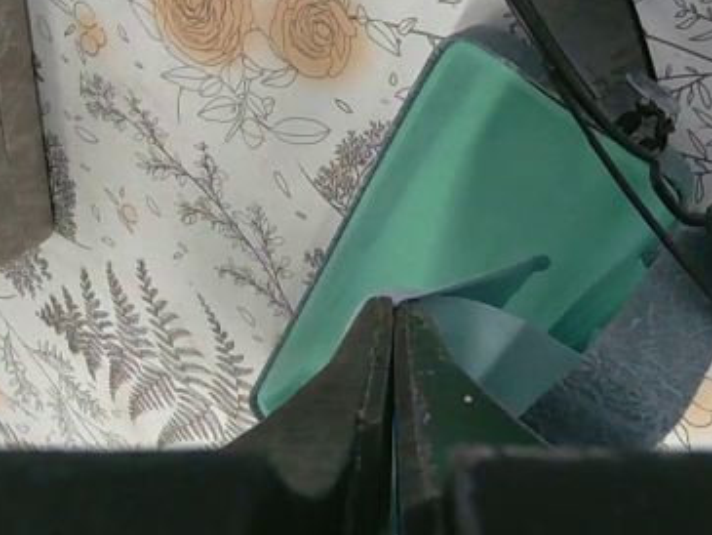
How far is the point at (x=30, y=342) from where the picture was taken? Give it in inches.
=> 14.5 in
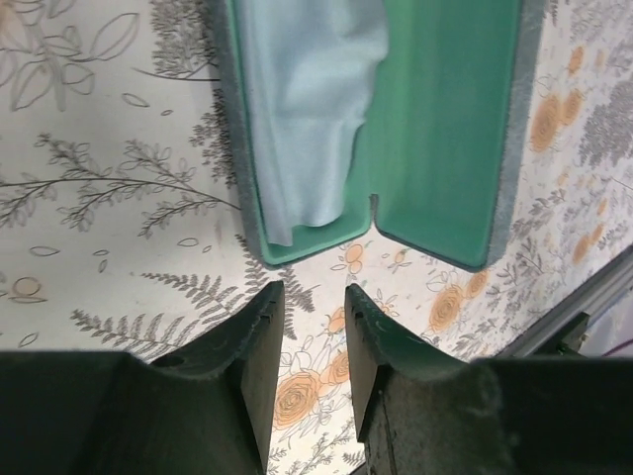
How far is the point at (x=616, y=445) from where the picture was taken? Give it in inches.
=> 1.2 in
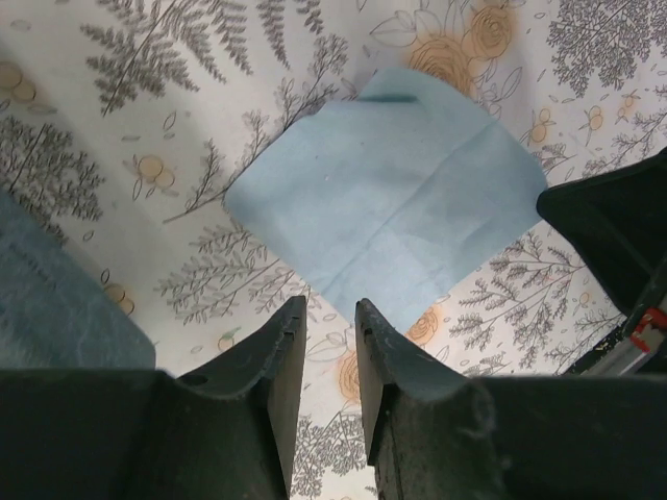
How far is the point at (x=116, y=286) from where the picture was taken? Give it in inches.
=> 7.3 in
